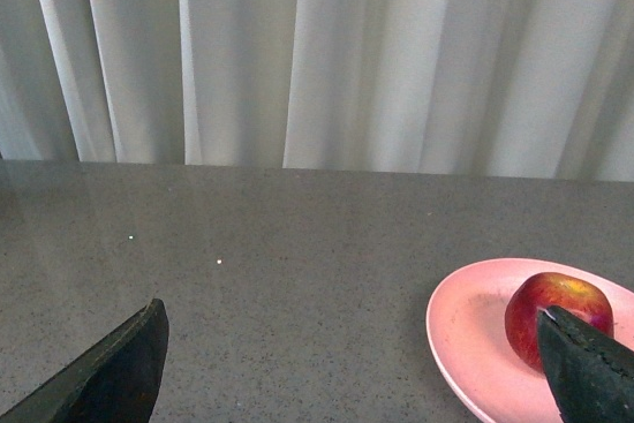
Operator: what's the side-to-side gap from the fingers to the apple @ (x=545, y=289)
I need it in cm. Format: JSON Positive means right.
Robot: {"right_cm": 18.0}
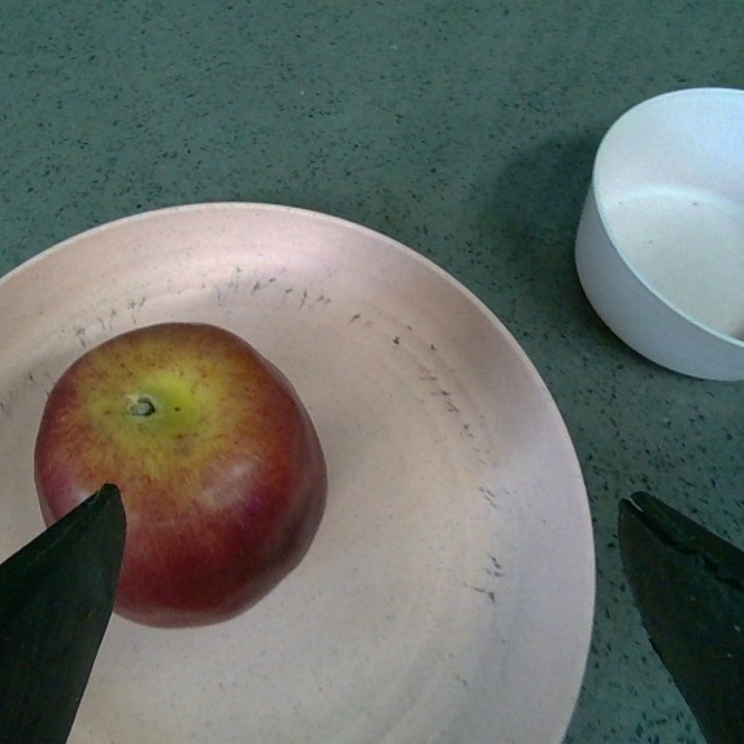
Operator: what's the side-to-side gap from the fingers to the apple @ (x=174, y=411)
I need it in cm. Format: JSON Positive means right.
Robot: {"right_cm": -4.1}
